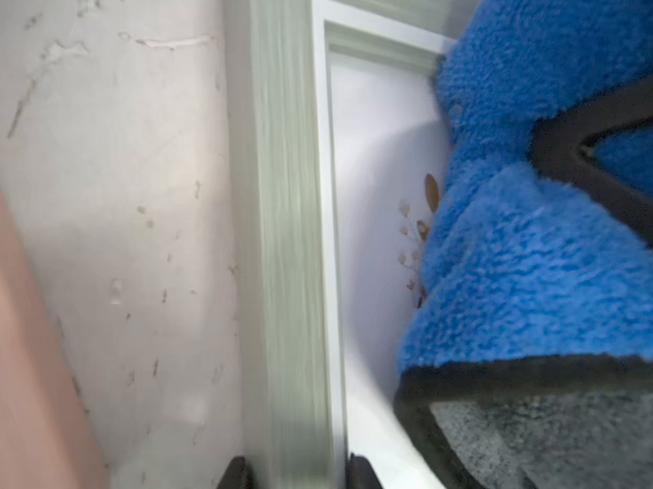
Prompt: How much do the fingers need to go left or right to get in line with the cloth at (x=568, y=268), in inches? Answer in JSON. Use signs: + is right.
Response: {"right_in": 2.2}

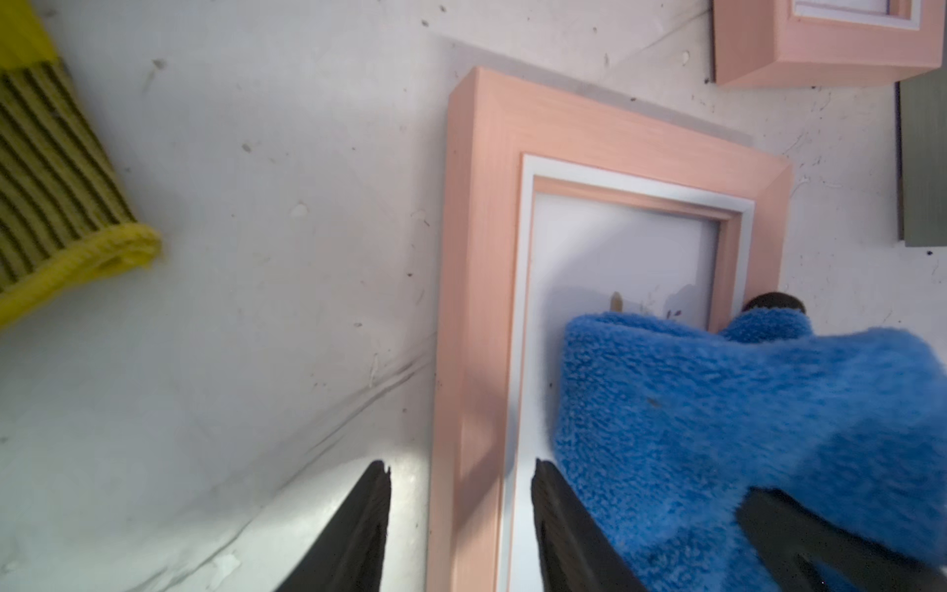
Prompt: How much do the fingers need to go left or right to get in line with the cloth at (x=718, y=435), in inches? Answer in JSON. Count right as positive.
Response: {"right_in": 2.8}

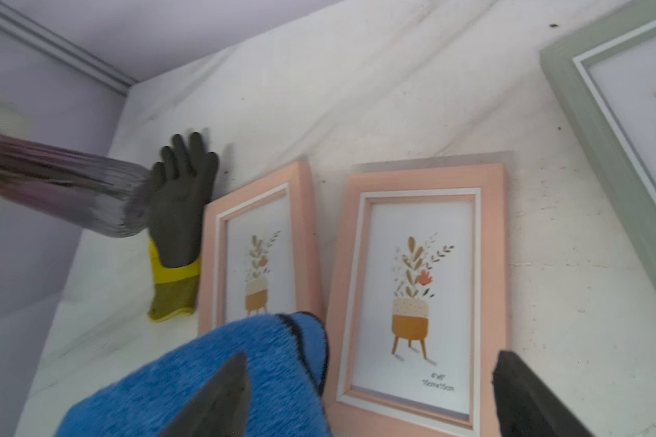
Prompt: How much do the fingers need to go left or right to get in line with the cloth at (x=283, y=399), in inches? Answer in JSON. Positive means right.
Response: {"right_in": -1.7}

